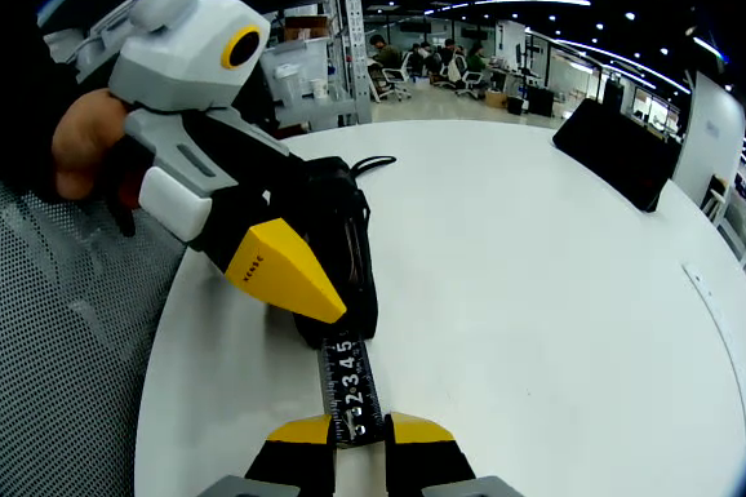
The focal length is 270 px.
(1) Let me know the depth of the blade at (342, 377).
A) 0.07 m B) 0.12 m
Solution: B)
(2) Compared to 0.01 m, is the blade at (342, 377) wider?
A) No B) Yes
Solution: B)
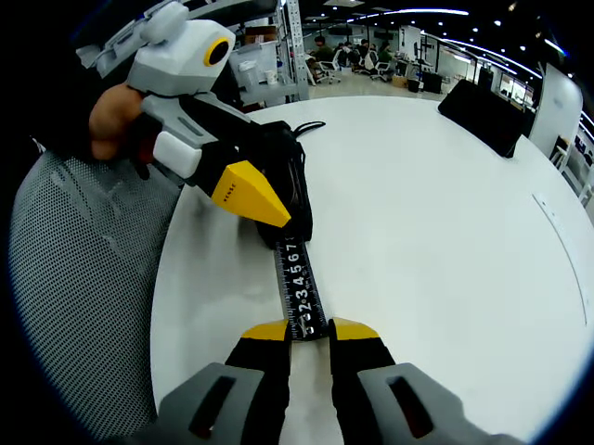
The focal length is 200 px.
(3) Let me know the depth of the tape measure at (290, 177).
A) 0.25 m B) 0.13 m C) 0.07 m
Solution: B)
